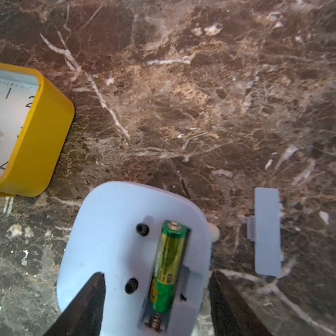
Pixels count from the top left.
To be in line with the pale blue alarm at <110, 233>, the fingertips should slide 3 centimeters to the left.
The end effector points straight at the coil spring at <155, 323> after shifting 0 centimeters to the left and 2 centimeters down.
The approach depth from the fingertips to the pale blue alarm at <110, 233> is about 2 centimeters.
